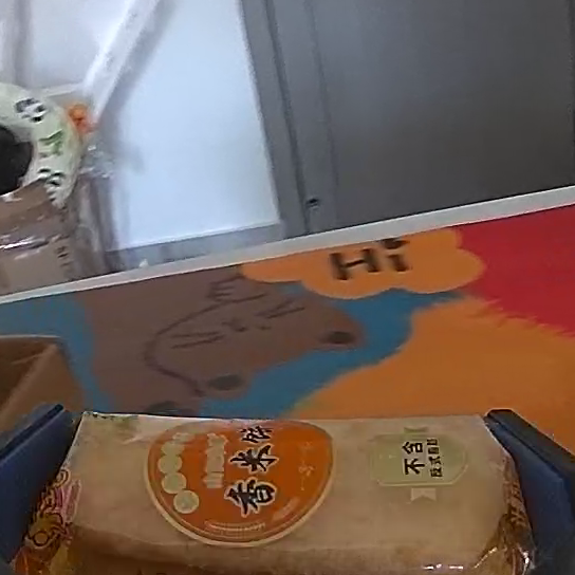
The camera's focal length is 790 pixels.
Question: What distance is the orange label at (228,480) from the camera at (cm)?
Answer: 10.9

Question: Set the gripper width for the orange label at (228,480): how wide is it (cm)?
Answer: 2.6

